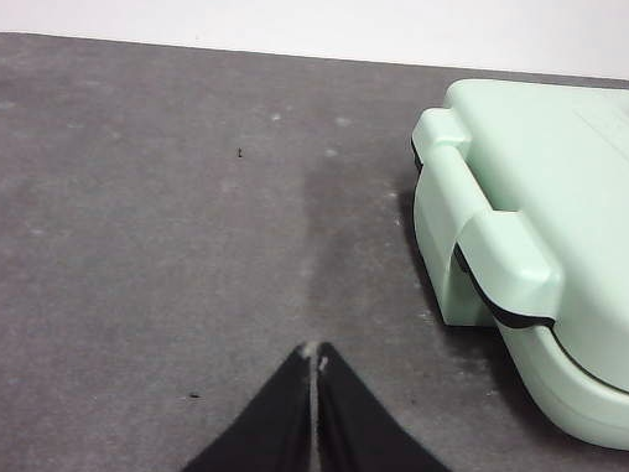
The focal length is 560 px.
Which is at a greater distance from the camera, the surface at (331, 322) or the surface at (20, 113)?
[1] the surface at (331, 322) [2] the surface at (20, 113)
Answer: 2
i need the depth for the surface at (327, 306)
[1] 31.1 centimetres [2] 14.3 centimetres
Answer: 1
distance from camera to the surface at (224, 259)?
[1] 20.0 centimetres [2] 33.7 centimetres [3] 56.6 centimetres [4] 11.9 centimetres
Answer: 2
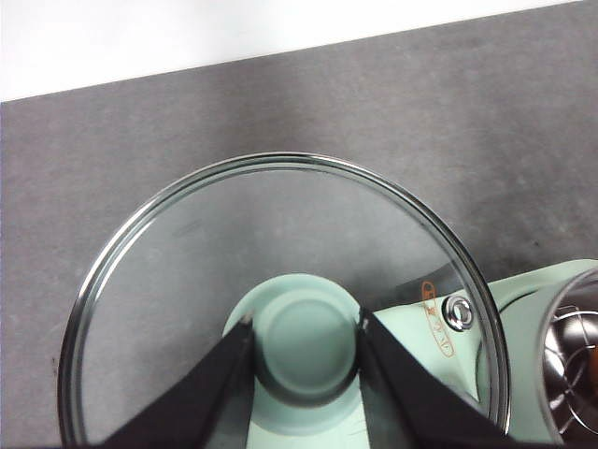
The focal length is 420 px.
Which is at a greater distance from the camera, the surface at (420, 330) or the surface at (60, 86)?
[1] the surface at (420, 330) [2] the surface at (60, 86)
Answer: 2
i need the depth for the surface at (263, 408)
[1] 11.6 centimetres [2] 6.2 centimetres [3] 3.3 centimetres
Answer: 1
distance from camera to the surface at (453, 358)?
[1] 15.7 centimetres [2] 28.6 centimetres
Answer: 1
